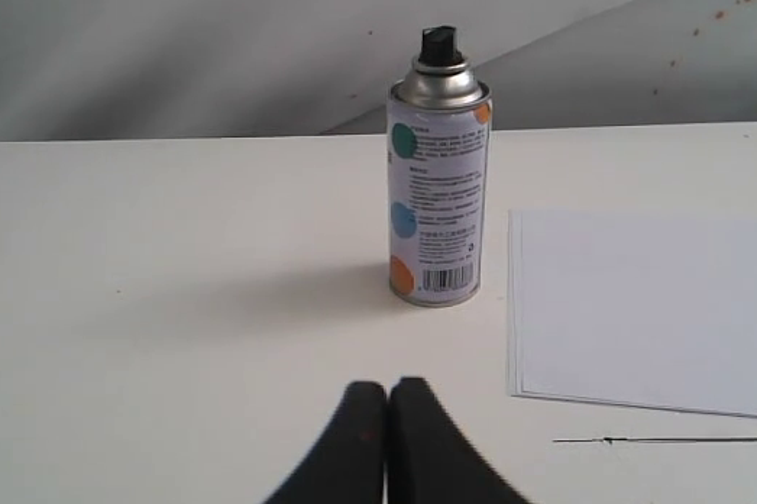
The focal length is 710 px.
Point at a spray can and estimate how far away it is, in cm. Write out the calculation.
Pixel: (440, 193)
Edge pixels: (440, 26), (440, 306)
Size in the image = 306 - 26 = 280 px
Physical size ≈ 16.9 cm
Distance from the camera = focal length × physical size / size in the image = 710 × 16.9 / 280 = 42.9 cm
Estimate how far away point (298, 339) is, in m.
0.432
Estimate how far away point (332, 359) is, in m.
0.415
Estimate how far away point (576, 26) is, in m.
0.743
